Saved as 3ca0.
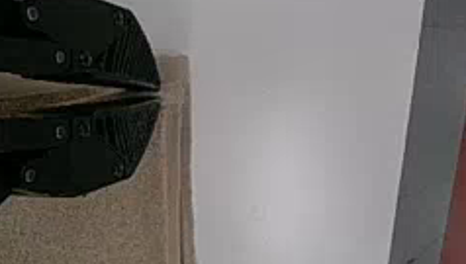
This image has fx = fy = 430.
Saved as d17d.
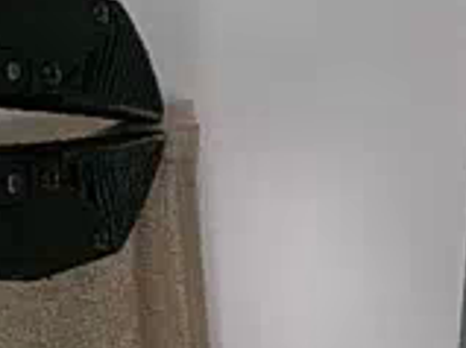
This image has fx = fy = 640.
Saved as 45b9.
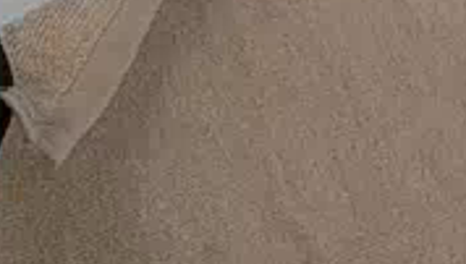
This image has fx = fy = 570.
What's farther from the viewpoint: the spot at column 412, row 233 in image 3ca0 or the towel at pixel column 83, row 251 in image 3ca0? spot at column 412, row 233 in image 3ca0
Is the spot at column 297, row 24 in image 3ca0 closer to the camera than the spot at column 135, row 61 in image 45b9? No
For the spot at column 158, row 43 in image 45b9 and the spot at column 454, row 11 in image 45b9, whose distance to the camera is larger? spot at column 454, row 11 in image 45b9
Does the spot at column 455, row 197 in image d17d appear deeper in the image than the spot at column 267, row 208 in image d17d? Yes
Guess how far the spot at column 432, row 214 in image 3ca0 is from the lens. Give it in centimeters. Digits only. 210.9
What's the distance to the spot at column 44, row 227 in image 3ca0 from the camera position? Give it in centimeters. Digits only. 25.8
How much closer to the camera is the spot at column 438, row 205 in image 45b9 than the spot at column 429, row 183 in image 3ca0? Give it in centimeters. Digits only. 168.7
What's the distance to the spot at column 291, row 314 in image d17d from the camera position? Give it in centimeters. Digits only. 36.0
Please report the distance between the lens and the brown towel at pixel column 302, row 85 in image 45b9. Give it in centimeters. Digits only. 29.3
